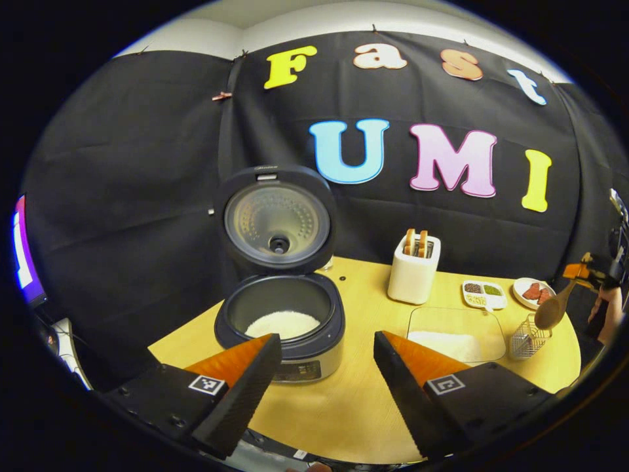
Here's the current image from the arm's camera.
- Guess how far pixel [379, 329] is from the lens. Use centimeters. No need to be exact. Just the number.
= 45
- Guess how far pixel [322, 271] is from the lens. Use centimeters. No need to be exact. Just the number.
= 76
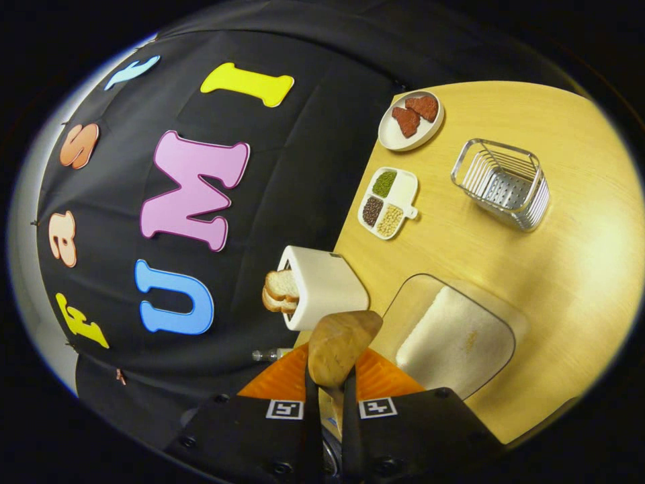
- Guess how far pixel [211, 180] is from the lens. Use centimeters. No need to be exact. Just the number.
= 54
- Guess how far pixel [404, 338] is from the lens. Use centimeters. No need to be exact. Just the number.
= 32
